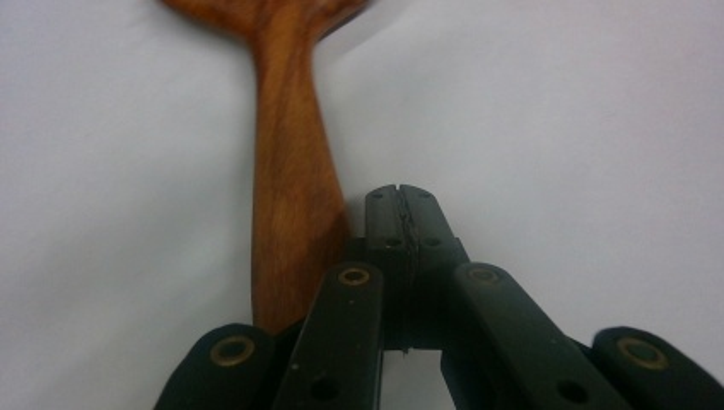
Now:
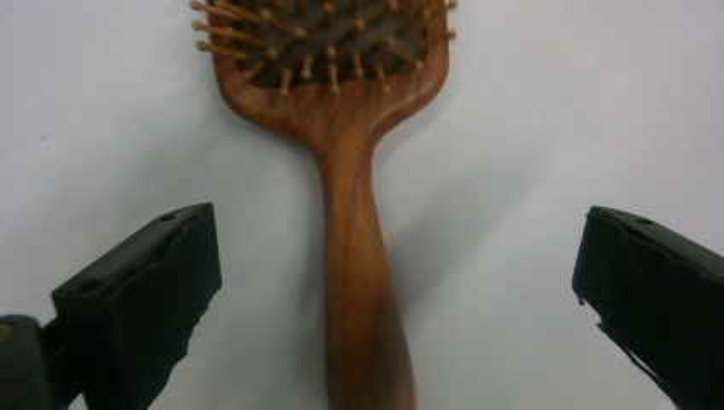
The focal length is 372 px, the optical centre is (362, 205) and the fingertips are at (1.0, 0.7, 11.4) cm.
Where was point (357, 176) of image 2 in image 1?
[293, 56]
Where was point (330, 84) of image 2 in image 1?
out of view
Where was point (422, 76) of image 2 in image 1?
out of view
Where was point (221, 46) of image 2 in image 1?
out of view
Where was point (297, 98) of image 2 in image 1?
out of view
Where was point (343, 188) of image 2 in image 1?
[275, 67]
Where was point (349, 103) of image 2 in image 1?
out of view
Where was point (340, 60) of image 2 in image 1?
out of view
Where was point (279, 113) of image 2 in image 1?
[205, 1]
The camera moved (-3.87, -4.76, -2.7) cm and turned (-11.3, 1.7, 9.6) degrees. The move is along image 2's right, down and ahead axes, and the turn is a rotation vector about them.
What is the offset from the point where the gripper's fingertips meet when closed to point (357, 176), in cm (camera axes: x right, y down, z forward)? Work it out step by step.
In image 1: (293, 56)
Lens distortion: small
Without the rotation = (293, 56) rotated by (11.3, -1.7, -9.6) degrees = (240, -22)
Parallax in y = -22 − 176 = -198 px
Pixels from centre = -22 − 205 = -227 px
Depth = (focal length × move down − pixels from centre × move ahead) ÷ parallax = (372 × (-4.76) − (-227) × (-2.7)) ÷ (-198) = (-1770.72 − 612.9) ÷ (-198) = -2383.62 ÷ (-198) = 12.0 cm
Right of the camera = (x − centre x) × depth ÷ focal length = (357 − 362) × 12.0 ÷ 372 = -0.2 cm
Down from the camera = (y − centre y) × depth ÷ focal length = (176 − 205) × 12.0 ÷ 372 = -0.9 cm
From the fingertips = (right, down, depth) − fingertips = (-0.2, -0.9, 12.0) − (1.0, 0.7, 11.4) = (-1.2, -1.6, 0.6) cm
Between the fingers? maybe
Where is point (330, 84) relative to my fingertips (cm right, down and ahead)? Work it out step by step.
In image 1: out of view, so can't triangulate
Depth ≈ 12.3 cm
Right of the camera = (x − centre x) × depth ÷ focal length = (330 − 362) × 12.3 ÷ 372 = -1.1 cm
Down from the camera = (y − centre y) × depth ÷ focal length = (84 − 205) × 12.3 ÷ 372 = -4.0 cm
From the fingertips = (right, down, depth) − fingertips = (-1.1, -4.0, 12.3) − (1.0, 0.7, 11.4) = (-2.1, -4.7, 0.9) cm
Between the fingers? no
